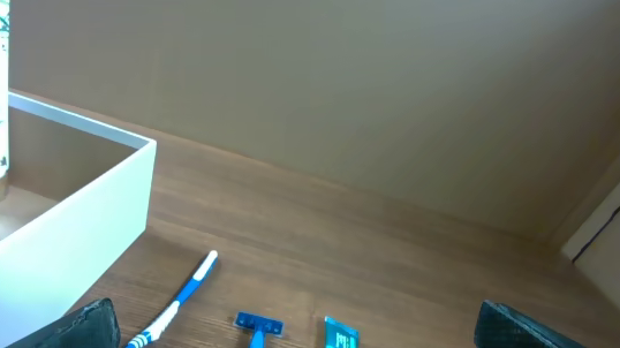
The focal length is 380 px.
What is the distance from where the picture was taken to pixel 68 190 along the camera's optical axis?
371mm

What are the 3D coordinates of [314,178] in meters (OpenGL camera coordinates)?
(0.007, -0.007, -0.631)

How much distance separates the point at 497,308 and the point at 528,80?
58.2 cm

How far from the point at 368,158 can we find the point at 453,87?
170 millimetres

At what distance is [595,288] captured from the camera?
1.941ft

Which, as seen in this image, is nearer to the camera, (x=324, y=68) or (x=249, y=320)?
(x=249, y=320)

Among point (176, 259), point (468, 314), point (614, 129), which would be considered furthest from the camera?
point (614, 129)

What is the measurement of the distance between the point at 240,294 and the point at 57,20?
1.607ft

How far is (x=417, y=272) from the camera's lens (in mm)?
473

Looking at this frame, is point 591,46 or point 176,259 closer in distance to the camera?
point 176,259

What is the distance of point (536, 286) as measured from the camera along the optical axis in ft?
1.76

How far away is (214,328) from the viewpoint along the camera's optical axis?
303 millimetres

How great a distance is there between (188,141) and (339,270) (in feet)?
1.09

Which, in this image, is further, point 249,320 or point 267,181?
point 267,181

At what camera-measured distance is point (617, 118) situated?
588 millimetres

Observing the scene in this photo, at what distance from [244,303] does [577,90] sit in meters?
0.58

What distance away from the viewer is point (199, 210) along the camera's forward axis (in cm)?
44.7

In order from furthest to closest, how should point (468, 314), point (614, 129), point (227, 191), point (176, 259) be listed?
point (614, 129) → point (227, 191) → point (468, 314) → point (176, 259)

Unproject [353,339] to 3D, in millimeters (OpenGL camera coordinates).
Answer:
(38, -147, -329)

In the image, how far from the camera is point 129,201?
0.32 m

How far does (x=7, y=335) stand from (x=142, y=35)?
0.45m

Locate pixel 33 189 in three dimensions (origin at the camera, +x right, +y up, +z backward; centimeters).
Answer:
(-28.0, -1.6, -37.3)

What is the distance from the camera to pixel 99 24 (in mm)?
540
